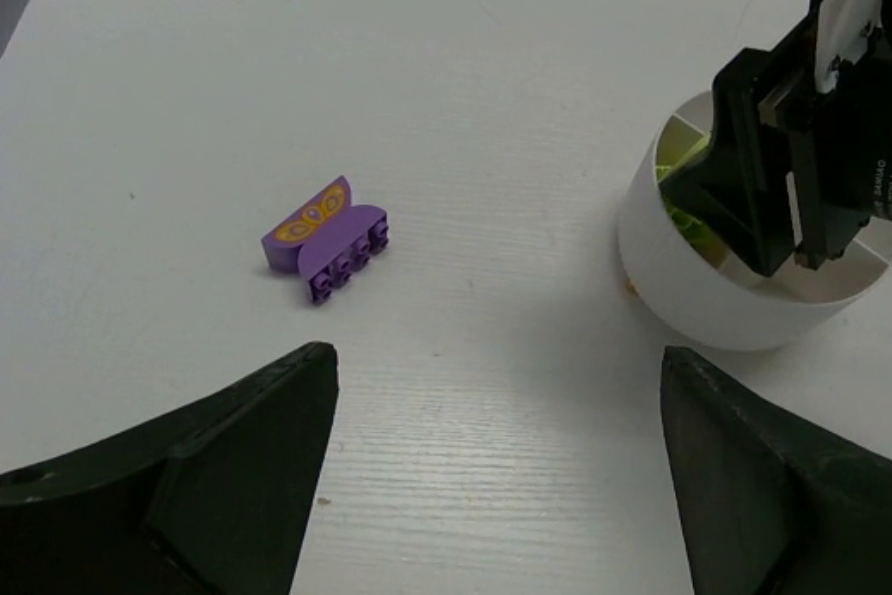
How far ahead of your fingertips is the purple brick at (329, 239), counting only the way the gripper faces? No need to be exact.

That'd be 0.18 m.

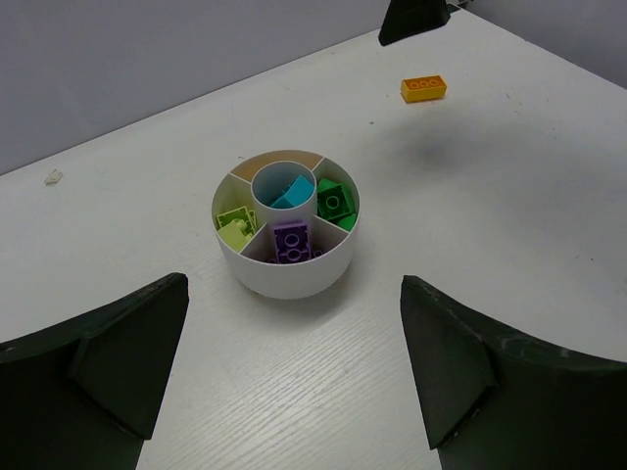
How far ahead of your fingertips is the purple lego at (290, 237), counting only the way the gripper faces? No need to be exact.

That'd be 0.15 m.

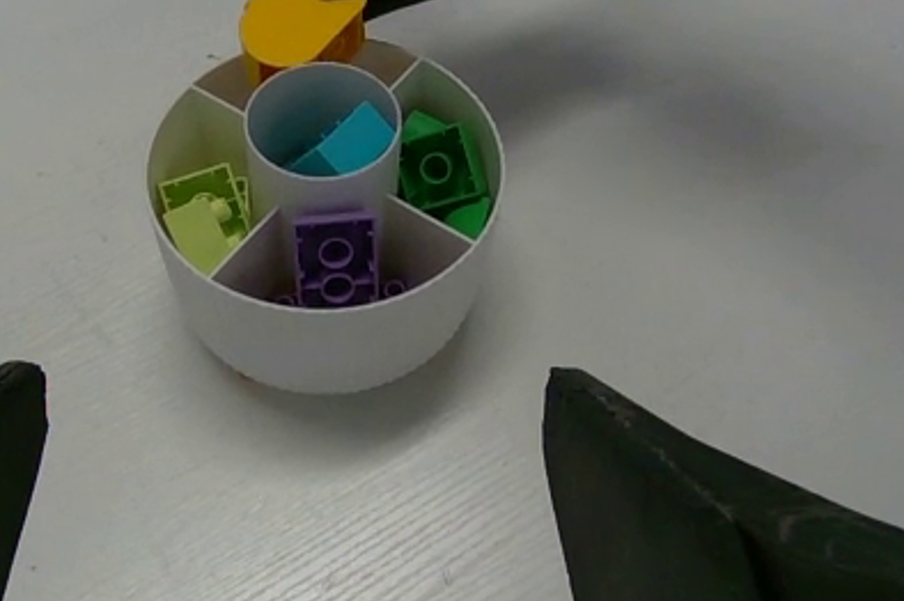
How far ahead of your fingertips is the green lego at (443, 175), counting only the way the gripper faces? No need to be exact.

That'd be 0.20 m.

